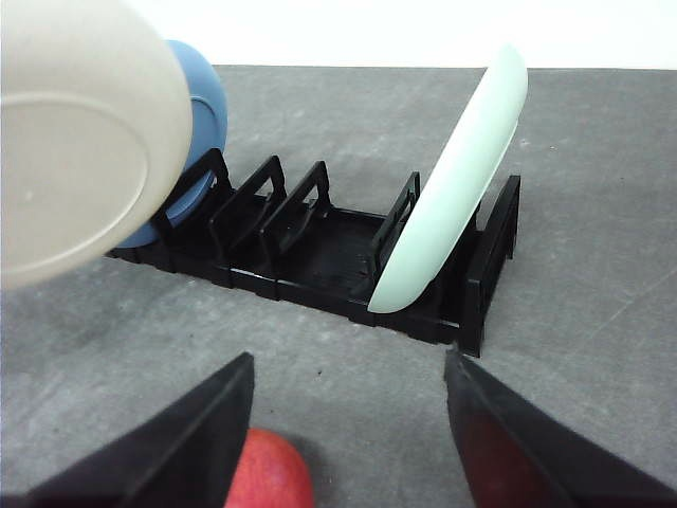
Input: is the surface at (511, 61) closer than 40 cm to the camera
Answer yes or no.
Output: Yes.
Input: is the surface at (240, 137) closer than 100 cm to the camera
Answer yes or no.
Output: Yes.
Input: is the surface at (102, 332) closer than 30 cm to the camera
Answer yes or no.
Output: No.
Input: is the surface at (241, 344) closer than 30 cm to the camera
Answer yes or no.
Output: No.
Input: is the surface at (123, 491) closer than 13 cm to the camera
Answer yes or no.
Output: Yes.
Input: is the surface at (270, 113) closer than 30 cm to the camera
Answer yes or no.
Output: No.
